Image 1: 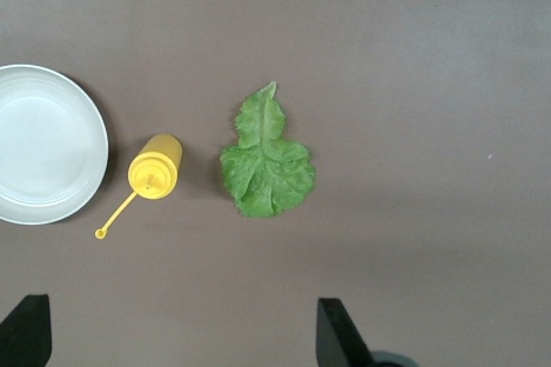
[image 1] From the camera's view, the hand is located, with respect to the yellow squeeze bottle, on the right.
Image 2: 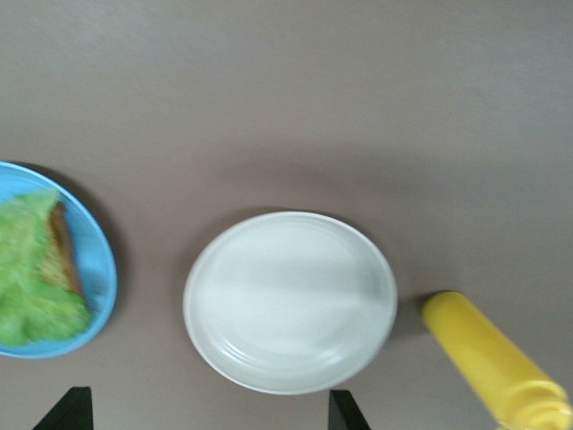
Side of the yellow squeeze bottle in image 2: right.
